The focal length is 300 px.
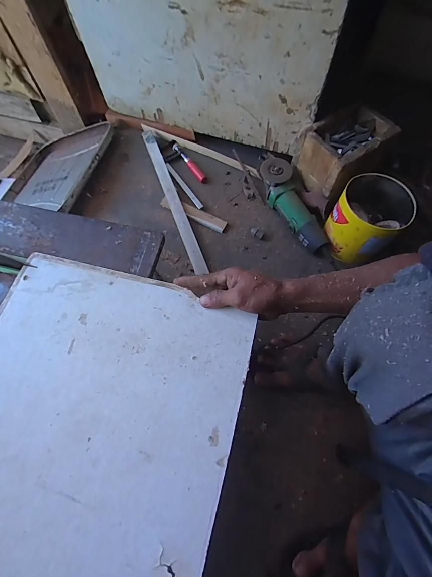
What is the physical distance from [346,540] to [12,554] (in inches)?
19.82

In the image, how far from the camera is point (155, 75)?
0.745 meters

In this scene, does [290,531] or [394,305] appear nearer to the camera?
[394,305]

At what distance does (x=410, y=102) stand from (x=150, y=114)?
2.892ft

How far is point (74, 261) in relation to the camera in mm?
473

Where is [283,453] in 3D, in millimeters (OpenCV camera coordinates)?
(134, 324, 587)

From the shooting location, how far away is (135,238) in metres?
0.500

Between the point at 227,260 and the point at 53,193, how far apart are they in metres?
0.531

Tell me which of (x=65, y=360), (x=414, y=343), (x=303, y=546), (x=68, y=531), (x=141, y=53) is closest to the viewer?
(x=414, y=343)

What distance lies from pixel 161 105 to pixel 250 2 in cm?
34.4

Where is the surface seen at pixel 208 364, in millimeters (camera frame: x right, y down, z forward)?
(-11, 105, 412)

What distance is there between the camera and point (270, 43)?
0.601 metres

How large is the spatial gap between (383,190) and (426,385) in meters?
0.594

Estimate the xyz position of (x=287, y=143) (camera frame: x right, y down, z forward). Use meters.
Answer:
(0.192, -0.385, 0.795)

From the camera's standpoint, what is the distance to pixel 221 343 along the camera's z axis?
1.386ft

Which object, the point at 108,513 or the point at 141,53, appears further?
the point at 141,53

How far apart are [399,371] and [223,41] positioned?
27.86 inches

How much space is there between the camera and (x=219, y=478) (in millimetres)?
357

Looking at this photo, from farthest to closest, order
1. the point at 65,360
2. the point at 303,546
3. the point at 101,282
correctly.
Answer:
the point at 303,546
the point at 101,282
the point at 65,360

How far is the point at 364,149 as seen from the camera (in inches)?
26.78

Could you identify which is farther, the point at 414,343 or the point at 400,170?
the point at 400,170

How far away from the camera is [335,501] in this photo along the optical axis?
544mm

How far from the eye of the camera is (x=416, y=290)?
24.1cm
